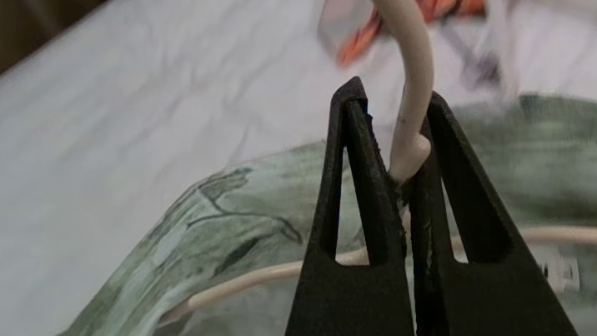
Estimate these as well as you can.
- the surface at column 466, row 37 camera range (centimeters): 77.2
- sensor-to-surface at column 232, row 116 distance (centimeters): 74.7
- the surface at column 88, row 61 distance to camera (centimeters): 84.9
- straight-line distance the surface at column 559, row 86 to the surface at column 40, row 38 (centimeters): 156.2
